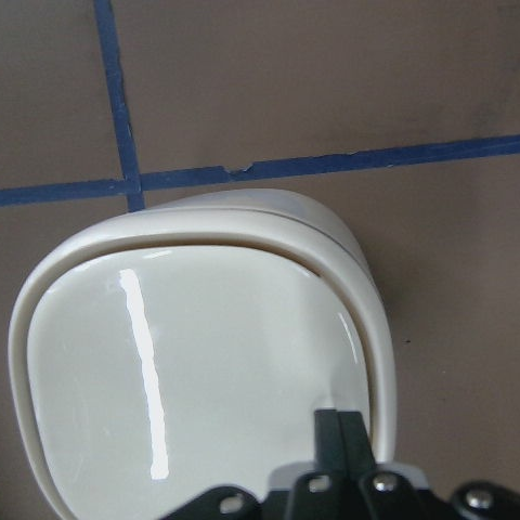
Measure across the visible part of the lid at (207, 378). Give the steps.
Physical span ≈ 10.9 cm
Endpoints: (30, 389), (365, 370)
Span in the image = √((365 − 30)² + (389 − 370)²) = 336 px
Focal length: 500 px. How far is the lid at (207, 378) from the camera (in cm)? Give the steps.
Depth = focal length × physical span / span in the image = 500 × 10.9 / 336 = 16.2 cm
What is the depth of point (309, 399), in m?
0.157
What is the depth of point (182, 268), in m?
0.148
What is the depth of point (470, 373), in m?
0.296
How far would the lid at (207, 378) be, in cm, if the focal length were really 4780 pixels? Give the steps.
Depth = focal length × physical span / span in the image = 4780 × 10.9 / 336 = 155.1 cm
